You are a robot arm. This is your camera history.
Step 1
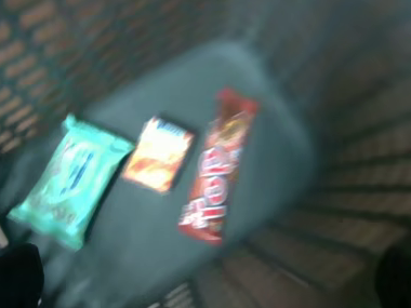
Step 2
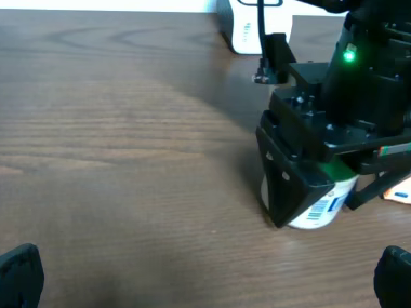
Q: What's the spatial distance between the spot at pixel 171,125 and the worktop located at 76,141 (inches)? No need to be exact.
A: Roughly 4 inches.
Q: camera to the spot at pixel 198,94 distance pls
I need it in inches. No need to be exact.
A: Roughly 16 inches.
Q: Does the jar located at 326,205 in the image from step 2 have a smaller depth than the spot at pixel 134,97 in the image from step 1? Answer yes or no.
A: Yes.
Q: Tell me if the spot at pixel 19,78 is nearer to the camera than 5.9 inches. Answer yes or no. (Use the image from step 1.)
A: No.
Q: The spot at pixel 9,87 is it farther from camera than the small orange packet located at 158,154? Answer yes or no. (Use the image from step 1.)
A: No.
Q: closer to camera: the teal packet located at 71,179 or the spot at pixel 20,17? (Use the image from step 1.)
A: The spot at pixel 20,17.
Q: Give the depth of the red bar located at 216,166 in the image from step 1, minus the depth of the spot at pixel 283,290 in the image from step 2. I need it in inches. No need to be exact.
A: 6 inches.
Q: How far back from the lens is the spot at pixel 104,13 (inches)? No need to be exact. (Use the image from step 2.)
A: Roughly 21 inches.
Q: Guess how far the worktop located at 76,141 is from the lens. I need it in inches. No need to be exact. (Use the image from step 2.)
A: Roughly 13 inches.
